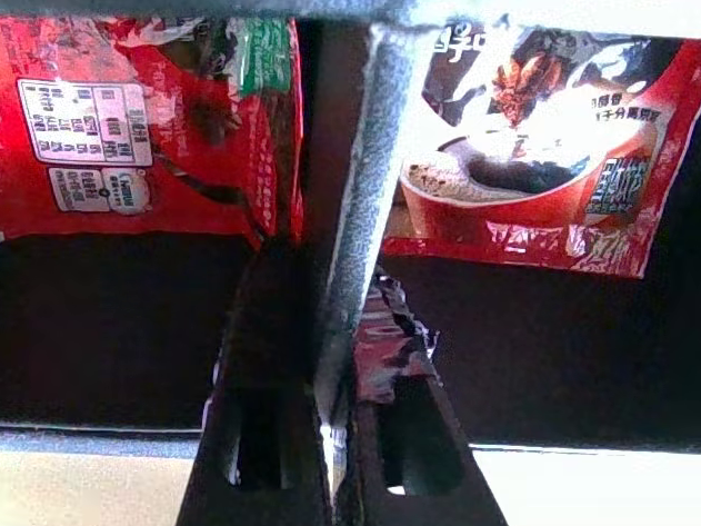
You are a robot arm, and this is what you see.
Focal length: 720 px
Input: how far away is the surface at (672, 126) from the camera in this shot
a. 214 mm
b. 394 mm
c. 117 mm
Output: a.
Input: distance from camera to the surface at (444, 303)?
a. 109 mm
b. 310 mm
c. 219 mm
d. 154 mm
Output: c.
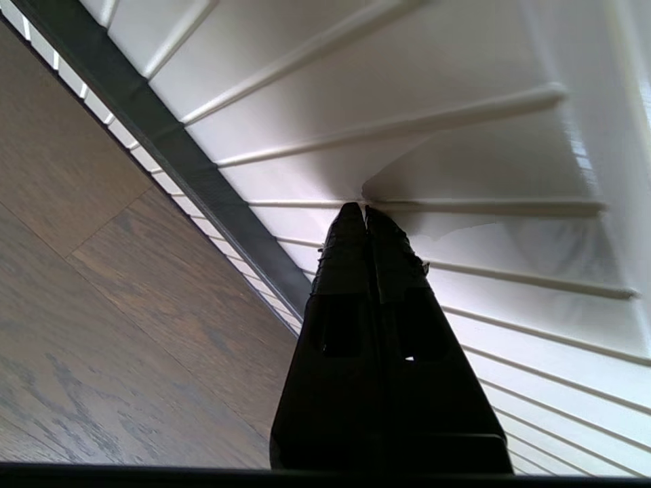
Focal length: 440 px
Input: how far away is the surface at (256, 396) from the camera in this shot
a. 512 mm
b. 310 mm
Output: a.
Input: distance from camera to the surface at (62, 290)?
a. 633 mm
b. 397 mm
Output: b.
